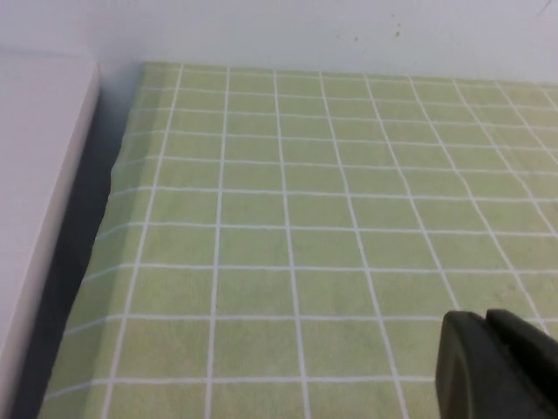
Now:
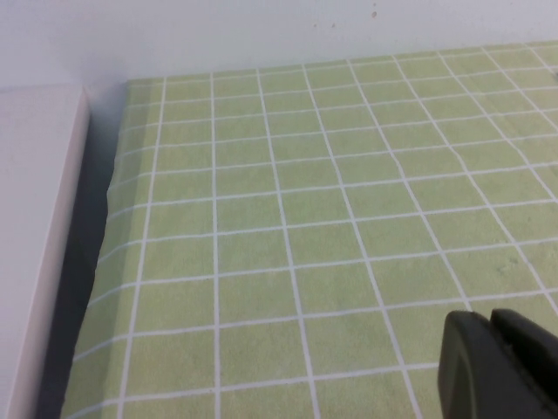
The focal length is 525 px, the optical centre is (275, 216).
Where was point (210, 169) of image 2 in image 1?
[218, 161]
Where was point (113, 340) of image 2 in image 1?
[107, 319]
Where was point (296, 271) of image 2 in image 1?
[297, 272]
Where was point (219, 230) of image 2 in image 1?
[222, 222]
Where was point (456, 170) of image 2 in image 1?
[461, 194]
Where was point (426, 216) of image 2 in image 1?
[429, 234]
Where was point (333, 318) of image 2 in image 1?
[330, 322]
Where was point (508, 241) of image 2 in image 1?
[507, 268]
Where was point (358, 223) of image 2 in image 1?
[361, 233]
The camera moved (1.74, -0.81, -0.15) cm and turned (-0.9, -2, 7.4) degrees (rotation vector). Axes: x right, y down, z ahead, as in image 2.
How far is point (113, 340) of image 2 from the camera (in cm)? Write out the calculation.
Match in image 1: (107, 319)
Lens distortion: small
Without the rotation = (107, 319) rotated by (0.9, 2, -7.4) degrees = (141, 329)
Parallax in x = 141 - 113 = 28 px
Pixels from centre = 141 - 275 = -134 px
Depth = (focal length * move right - pixels from centre * move ahead) / parallax = (525 * 1.74 - (-134) * (-0.15)) / 28 = (913.5 - 20.1) / 28 = 893.4 / 28 = 31.9 cm
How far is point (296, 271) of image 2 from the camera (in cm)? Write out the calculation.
Match in image 1: (297, 272)
Lens distortion: small
Without the rotation = (297, 272) rotated by (0.9, 2, -7.4) degrees = (322, 259)
Parallax in x = 322 - 296 = 26 px
Pixels from centre = 322 - 275 = 47 px
Depth = (focal length * move right - pixels from centre * move ahead) / parallax = (525 * 1.74 - 47 * (-0.15)) / 26 = (913.5 - (-7.05)) / 26 = 920.55 / 26 = 35.4 cm
